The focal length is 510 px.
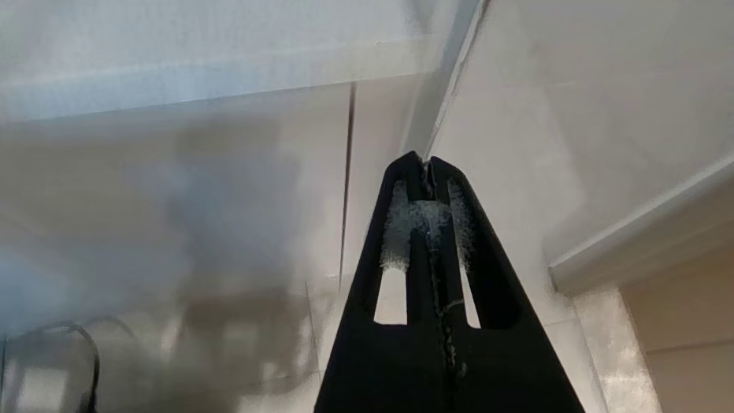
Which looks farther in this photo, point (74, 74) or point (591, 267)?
point (591, 267)

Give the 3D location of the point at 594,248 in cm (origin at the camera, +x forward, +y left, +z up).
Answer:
(84.8, -38.3, -7.1)

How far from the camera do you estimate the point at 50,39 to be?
0.300 m

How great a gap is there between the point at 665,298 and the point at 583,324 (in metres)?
0.173

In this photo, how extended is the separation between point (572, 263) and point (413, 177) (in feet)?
2.960

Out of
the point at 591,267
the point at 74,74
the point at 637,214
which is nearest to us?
the point at 74,74

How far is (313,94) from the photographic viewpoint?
345 millimetres

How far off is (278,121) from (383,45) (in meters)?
0.102

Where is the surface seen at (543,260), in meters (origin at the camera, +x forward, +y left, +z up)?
(1.007, -0.353, -0.108)

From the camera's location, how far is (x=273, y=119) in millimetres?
366

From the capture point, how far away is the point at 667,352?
3.117ft

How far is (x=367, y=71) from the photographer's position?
0.330 m

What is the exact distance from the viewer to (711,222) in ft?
2.026

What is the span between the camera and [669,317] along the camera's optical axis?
913 mm

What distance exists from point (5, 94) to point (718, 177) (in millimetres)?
681

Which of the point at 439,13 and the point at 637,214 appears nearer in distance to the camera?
the point at 439,13

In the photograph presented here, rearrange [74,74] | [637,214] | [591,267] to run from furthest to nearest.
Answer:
1. [591,267]
2. [637,214]
3. [74,74]

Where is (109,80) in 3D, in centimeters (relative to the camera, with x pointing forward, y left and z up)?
(29.7, 15.0, 7.4)

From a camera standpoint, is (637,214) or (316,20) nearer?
(316,20)

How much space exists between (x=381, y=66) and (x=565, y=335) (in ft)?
2.881

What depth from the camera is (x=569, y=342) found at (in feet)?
3.363

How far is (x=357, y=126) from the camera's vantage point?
15.35 inches

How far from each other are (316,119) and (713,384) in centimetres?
88.6
